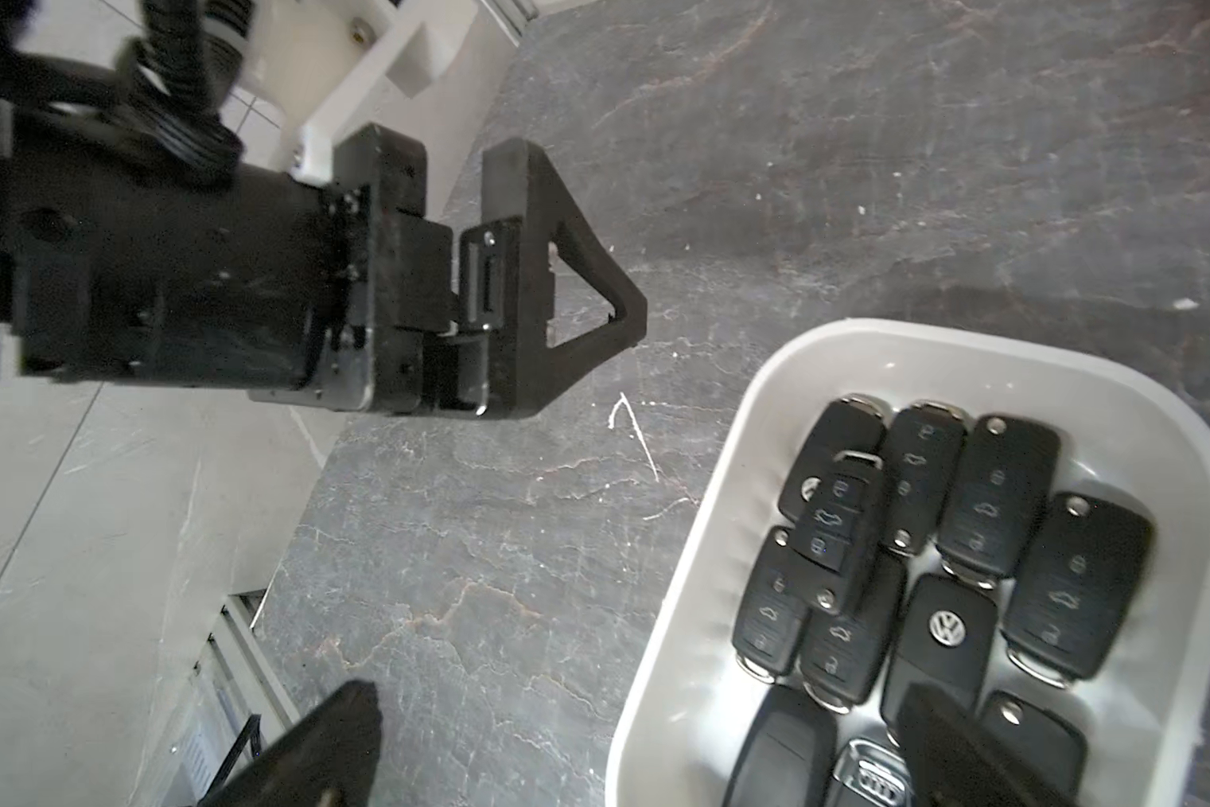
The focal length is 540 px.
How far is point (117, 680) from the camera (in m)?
0.533
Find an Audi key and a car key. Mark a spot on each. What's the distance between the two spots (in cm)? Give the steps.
Audi key: pixel (921, 450), depth: about 24.7 cm
Car key: pixel (1080, 576), depth: about 20.3 cm
Gap in the image plane: about 5.5 cm
Depth gap = 24.7 - 20.3 = 4.4 cm
Total distance = sqrt(gap in the image plane^2 + depth gap^2) = sqrt(5.5^2 + 4.4^2) = 7.0 cm
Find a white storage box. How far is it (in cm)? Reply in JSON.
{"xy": [1144, 454], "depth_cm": 18.9}
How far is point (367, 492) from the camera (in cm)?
50.9
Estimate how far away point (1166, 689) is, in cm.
15.7
